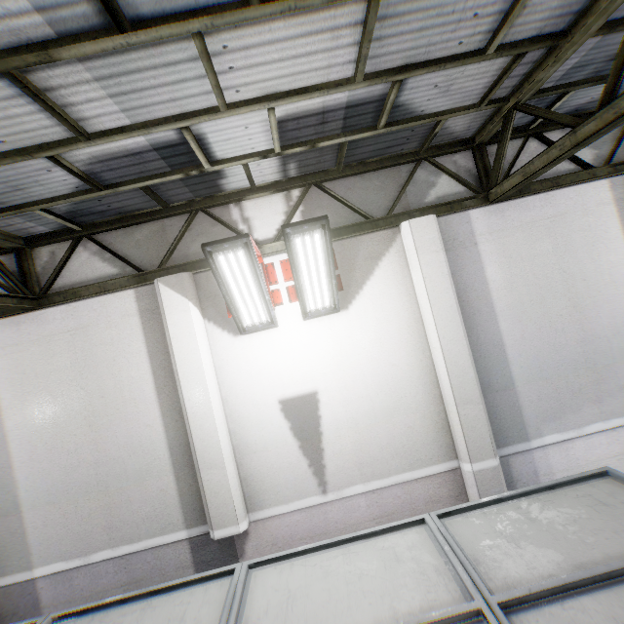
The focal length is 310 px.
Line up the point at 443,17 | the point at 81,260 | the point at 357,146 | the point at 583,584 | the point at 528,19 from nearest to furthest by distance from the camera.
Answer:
1. the point at 583,584
2. the point at 443,17
3. the point at 528,19
4. the point at 357,146
5. the point at 81,260

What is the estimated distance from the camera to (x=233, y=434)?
194 inches

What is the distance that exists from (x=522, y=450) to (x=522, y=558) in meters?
2.95

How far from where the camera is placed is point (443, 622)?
2.20 metres

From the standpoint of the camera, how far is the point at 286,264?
506 cm

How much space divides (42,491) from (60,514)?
0.45 meters

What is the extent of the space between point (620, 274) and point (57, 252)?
30.3 feet

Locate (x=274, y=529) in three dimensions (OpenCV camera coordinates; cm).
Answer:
(-59, 340, 487)

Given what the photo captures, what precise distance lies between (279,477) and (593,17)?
21.7ft

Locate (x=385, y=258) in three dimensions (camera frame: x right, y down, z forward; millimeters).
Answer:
(1204, -869, 5102)

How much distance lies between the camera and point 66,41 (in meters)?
2.24

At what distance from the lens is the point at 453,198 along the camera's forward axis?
523cm

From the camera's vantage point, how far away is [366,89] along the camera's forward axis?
3496mm

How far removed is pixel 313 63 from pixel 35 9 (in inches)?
82.3

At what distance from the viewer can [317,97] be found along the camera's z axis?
333cm

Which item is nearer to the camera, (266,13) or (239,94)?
(266,13)

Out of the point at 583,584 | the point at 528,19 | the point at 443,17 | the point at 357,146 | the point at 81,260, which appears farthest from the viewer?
the point at 81,260

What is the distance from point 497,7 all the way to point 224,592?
6.01 m

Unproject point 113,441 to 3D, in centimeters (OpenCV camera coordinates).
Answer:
(-310, 202, 488)

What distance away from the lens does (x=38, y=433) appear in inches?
191

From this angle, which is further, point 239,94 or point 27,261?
point 27,261

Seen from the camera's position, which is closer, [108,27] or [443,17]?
[108,27]

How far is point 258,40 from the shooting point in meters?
2.62
